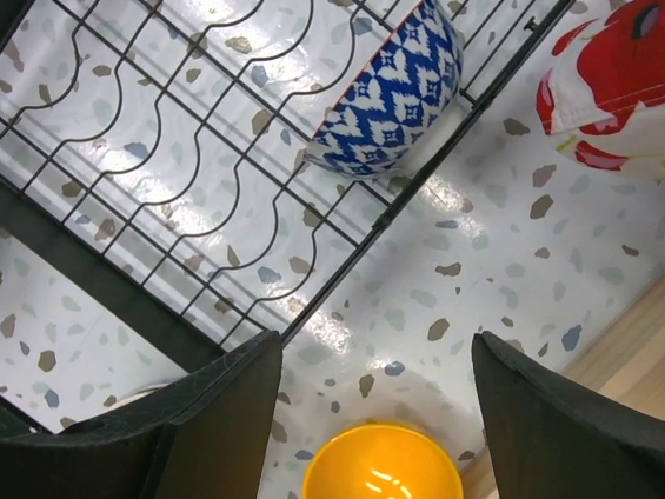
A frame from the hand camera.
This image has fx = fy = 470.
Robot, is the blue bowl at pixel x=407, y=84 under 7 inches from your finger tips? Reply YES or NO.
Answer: YES.
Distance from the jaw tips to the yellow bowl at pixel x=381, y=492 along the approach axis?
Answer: ~0.9 inches.
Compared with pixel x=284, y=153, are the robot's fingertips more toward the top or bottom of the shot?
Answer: Bottom.
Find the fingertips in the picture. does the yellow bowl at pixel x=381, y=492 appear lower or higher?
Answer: Lower.
